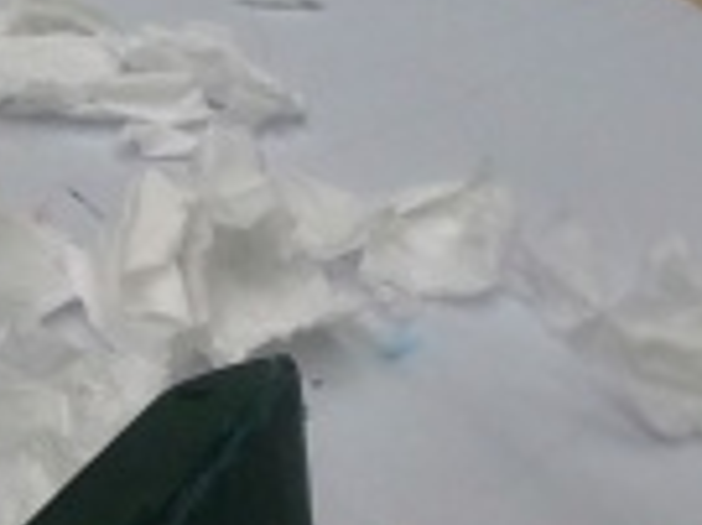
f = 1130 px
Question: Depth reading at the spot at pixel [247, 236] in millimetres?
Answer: 281mm

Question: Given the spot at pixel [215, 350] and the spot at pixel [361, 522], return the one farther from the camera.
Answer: The spot at pixel [215, 350]

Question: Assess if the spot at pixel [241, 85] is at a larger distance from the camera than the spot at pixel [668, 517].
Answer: Yes

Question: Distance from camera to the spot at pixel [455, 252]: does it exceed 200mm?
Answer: Yes

